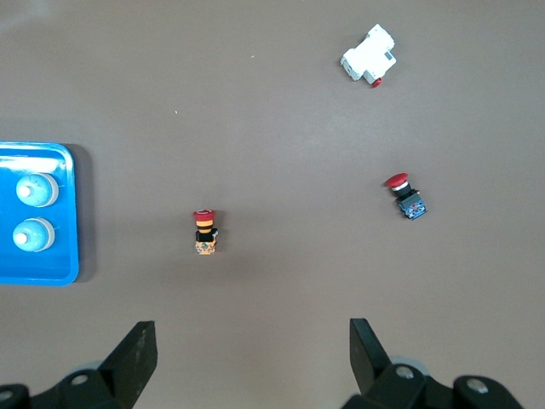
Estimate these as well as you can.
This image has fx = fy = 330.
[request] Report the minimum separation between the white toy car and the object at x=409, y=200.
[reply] 6.1 inches.
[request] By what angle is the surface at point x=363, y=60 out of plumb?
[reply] 89°.
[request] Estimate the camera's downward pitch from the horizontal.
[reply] 83°.
